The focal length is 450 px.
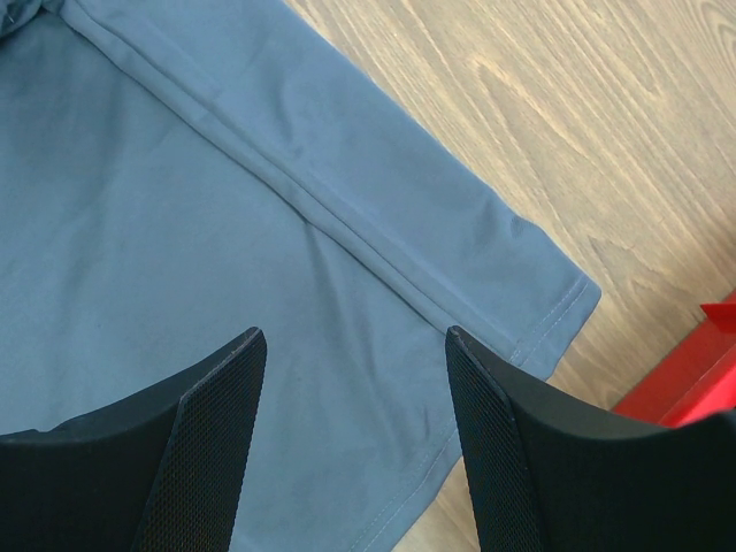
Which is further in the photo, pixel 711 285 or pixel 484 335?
pixel 711 285

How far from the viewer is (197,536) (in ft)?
0.30

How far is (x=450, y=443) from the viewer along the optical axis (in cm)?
26.6

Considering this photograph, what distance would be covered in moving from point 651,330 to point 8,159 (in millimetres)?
401

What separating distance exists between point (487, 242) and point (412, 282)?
0.05m

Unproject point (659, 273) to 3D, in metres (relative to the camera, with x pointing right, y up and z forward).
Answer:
(0.191, 0.003, 0.296)

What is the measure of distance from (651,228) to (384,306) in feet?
0.62

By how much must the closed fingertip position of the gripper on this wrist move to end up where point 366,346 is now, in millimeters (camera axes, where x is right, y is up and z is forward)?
(3, -20, 116)

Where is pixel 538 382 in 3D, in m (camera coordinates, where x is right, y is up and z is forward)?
(0.036, -0.023, 0.098)

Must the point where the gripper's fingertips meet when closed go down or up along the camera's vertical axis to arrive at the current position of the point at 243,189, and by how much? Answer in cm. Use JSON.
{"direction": "up", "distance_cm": 7.2}

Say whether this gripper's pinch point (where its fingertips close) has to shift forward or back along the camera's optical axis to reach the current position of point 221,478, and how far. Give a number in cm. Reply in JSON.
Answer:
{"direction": "back", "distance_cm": 4.2}

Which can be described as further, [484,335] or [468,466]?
[484,335]

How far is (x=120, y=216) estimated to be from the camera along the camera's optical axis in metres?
0.26

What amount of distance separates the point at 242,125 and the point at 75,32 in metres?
0.11

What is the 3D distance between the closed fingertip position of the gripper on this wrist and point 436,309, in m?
0.13

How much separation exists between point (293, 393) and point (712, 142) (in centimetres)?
32.8

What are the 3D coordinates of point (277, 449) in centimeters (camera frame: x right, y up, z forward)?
(-5.3, -9.6, 25.4)

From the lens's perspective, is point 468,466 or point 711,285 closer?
point 468,466

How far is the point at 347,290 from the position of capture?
26.6cm

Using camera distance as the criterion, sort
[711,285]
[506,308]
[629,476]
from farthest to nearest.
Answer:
[711,285], [506,308], [629,476]

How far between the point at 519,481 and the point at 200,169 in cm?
24.4

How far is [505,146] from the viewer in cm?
29.0

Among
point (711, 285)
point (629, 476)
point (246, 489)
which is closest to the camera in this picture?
point (629, 476)

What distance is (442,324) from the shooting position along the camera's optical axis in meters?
0.27

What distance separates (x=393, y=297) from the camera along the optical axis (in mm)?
269

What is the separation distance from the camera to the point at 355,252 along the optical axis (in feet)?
0.88

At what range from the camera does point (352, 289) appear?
0.875 ft
